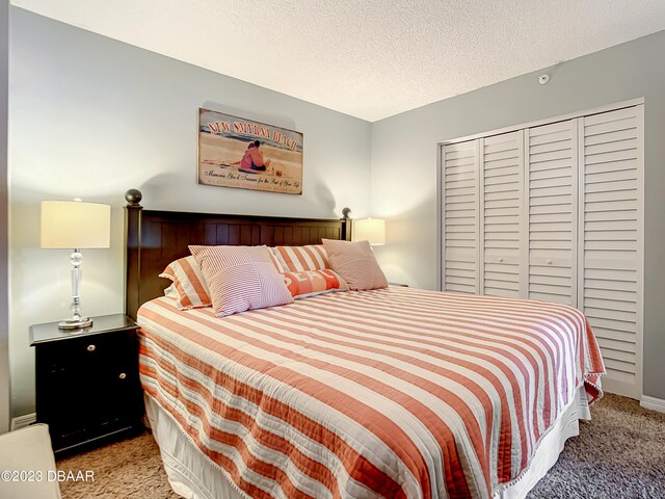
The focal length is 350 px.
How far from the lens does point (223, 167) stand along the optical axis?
2.87m

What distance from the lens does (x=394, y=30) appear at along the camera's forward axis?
2303 millimetres

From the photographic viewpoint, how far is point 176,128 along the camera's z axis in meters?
2.63

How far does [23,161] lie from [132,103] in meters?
0.75

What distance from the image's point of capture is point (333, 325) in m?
1.66

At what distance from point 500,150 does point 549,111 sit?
46 centimetres

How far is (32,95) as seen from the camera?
2.08 m

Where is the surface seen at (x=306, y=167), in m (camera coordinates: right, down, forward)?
(-0.26, -0.80, 3.47)

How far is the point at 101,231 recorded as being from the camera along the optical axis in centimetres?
199

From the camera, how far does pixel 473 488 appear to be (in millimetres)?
870

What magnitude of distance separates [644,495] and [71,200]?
131 inches

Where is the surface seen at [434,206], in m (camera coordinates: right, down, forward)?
(1.03, -0.43, 3.56)

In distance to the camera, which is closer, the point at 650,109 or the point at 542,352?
the point at 542,352

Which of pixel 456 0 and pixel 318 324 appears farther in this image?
pixel 456 0

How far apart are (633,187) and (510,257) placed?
3.20ft

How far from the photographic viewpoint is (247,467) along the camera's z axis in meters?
1.07

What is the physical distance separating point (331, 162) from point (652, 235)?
2647 millimetres

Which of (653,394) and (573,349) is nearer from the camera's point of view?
(573,349)

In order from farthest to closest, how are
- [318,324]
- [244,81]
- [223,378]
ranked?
1. [244,81]
2. [318,324]
3. [223,378]

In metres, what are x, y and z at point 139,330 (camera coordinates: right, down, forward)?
(-1.10, 0.46, 2.03)

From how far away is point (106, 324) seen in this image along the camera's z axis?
205 centimetres

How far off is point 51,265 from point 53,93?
1.04m

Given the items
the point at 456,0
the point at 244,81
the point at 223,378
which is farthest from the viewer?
the point at 244,81
